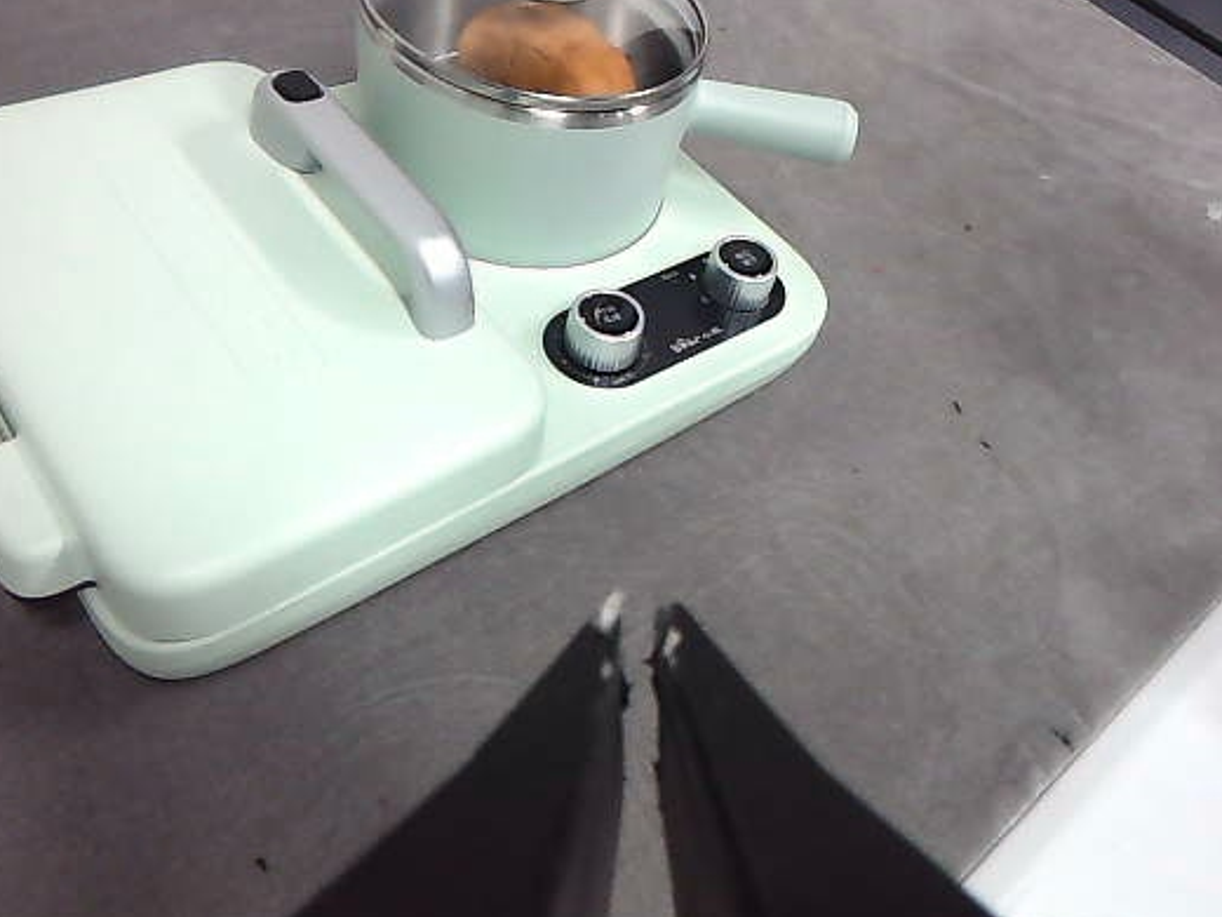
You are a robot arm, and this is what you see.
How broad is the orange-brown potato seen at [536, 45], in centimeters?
Something like 3.8 centimetres.
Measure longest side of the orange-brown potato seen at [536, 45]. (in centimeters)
It comes to about 7.2 centimetres.
